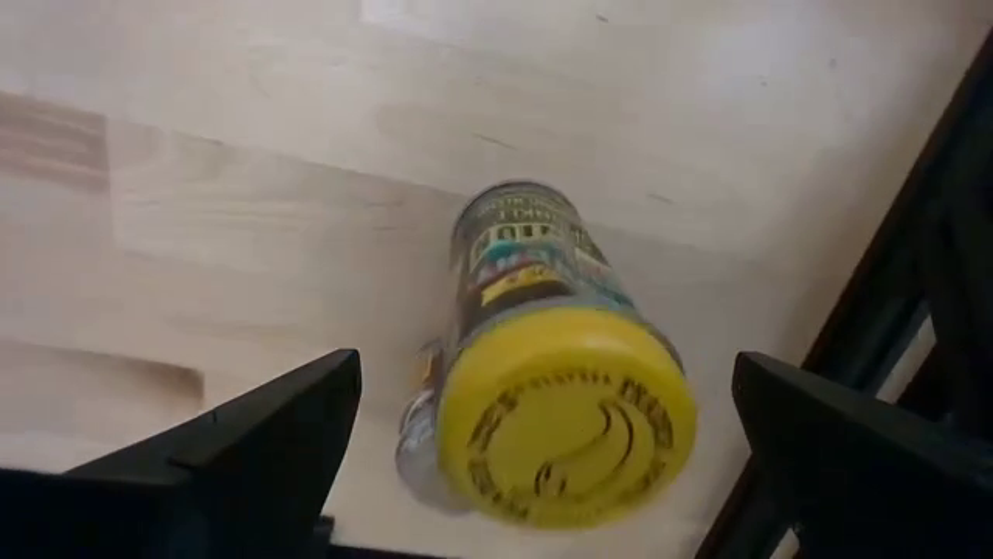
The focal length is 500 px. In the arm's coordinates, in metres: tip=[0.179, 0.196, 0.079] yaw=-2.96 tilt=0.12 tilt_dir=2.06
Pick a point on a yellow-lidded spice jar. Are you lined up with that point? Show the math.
Yellow-lidded spice jar: pixel (528, 266)
Going straight down, the gripper lands at: (547, 366)
Error right in the image ≈ -0.004 m
Error up in the image ≈ 0.019 m
Image right, in the arm's axes = (cos(yaw), sin(yaw)) = (cos(-2.96), sin(-2.96)) = (-0.984, -0.181)
Image up, in the arm's axes = (-sin(yaw), cos(yaw)) = (0.181, -0.984)
Move = error right · image right + error up · image up = -0.004 · (-0.984, -0.181) + 0.019 · (0.181, -0.984) = (0.007, -0.018) m
Target = tip + move = (0.179, 0.196) + (0.007, -0.018) = (0.186, 0.178) m
Length of the move = √(0.007² + (-0.018)²) = 0.019 m
Lined up (within 0.02 m)? 0.019 < 0.02, so yes
